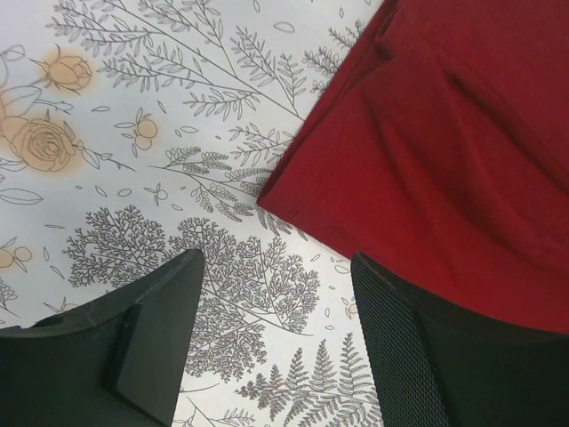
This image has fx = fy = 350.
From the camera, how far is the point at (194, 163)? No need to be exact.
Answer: Close to 20 centimetres.
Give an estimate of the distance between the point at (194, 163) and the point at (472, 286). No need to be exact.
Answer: ~21 centimetres
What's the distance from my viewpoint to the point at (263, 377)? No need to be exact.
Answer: The point at (263, 377) sits about 24 centimetres away.
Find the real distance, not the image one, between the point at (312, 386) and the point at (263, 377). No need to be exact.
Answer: That's roughly 4 centimetres.
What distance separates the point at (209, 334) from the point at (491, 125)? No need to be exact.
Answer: Roughly 23 centimetres in a straight line.
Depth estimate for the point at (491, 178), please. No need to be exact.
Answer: Looks like 24 centimetres.
